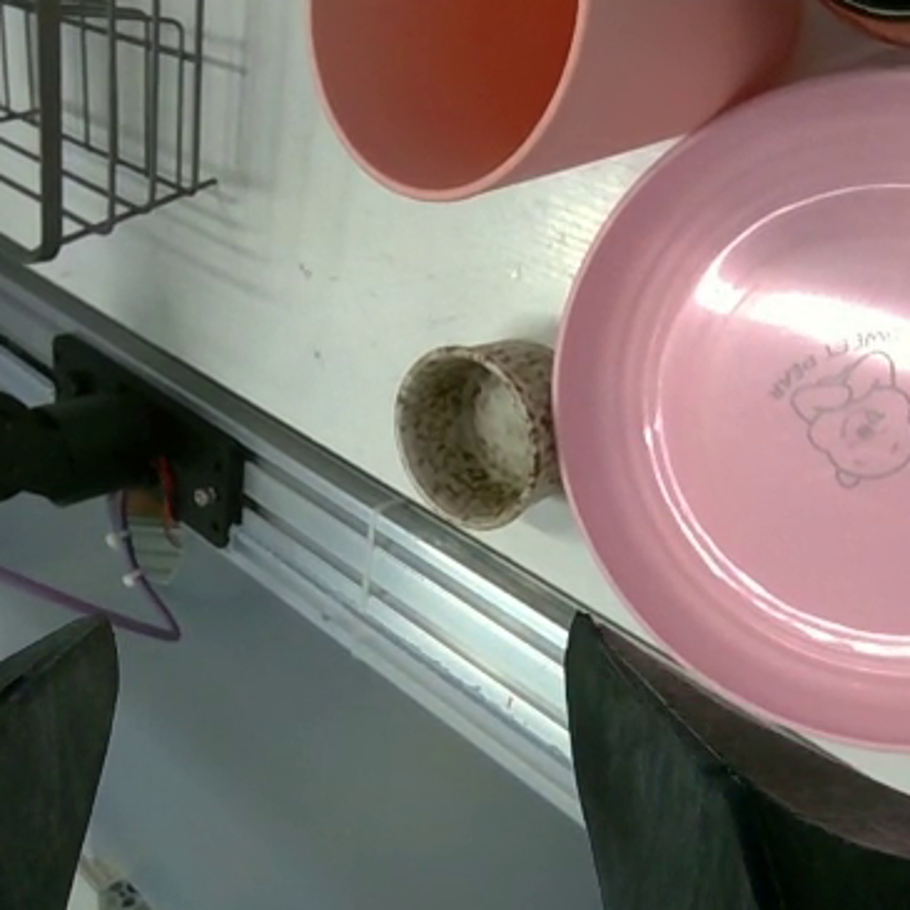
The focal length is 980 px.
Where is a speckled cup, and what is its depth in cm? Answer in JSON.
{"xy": [477, 435], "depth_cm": 41.6}
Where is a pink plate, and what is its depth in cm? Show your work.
Pixel: (853, 360)
Opposite edges: (852, 76), (852, 741)
Size in the image = 741 - 76 = 665 px
Real size ≈ 19.9 cm
Distance from the camera = focal length · real size / size in the image = 980 · 19.9 / 665 = 29.3 cm
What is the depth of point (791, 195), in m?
0.294
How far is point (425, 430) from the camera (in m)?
0.406
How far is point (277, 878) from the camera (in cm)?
67.0
